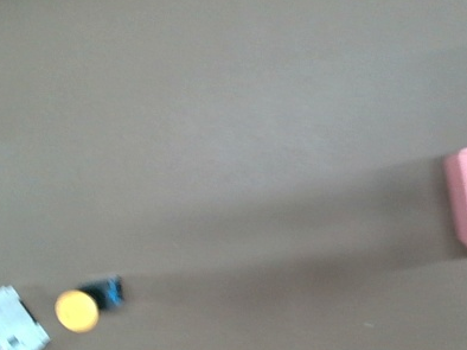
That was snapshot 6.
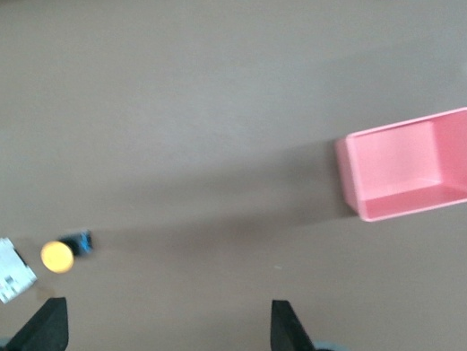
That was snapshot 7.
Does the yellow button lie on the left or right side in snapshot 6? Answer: left
